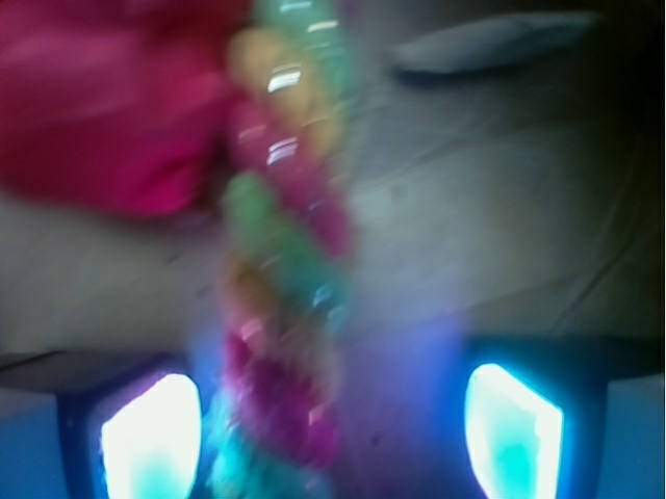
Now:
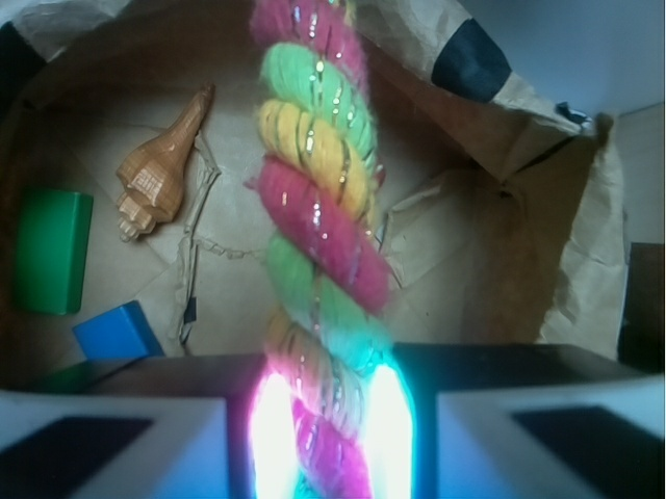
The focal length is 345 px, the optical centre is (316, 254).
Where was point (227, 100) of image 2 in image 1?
out of view
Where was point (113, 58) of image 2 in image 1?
out of view
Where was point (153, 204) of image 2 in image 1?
out of view
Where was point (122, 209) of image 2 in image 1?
out of view
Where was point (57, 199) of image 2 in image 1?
out of view
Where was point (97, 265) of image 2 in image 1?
out of view
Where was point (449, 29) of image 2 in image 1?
out of view
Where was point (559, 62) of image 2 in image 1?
out of view
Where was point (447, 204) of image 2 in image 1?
[545, 147]
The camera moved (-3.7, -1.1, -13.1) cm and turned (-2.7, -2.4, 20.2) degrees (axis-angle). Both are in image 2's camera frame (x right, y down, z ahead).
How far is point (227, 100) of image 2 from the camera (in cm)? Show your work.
Same point in image 1: out of view, so can't triangulate
Estimated depth ≈ 17.7 cm
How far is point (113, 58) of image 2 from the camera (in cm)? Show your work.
Same point in image 1: out of view, so can't triangulate
Estimated depth ≈ 15.4 cm
